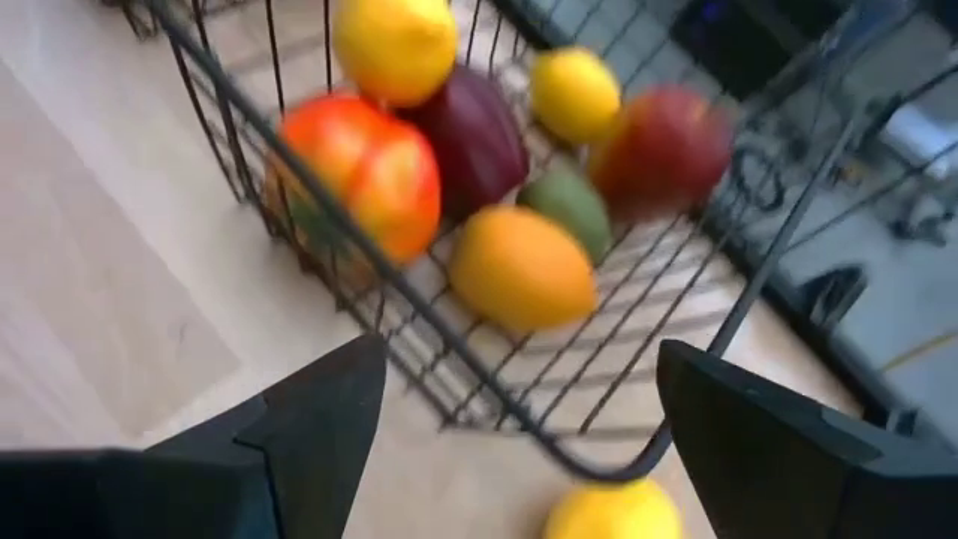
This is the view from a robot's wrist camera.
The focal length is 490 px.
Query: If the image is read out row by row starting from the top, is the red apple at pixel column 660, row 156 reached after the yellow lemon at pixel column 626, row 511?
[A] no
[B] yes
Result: [A]
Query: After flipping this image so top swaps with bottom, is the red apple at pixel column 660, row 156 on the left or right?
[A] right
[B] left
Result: [A]
